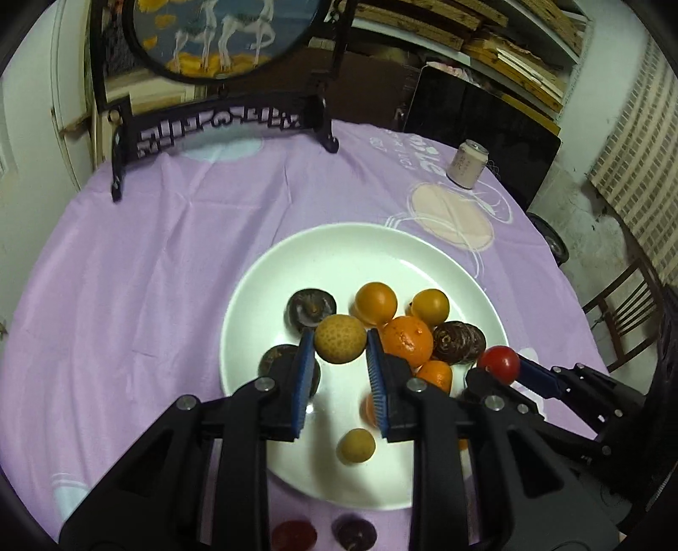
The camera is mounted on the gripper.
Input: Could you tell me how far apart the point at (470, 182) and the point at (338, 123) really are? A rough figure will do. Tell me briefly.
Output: They're about 32 cm apart.
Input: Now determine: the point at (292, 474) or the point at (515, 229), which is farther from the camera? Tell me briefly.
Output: The farther one is the point at (515, 229).
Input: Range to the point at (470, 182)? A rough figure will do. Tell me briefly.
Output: Roughly 45 cm from the viewpoint.
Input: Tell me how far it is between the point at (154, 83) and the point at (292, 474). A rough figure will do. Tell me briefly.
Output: Best guess: 129 cm.
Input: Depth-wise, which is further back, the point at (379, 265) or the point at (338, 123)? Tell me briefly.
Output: The point at (338, 123) is deeper.
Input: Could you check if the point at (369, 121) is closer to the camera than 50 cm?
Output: No
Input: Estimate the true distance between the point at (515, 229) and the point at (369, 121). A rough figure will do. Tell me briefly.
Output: Estimated: 85 cm.
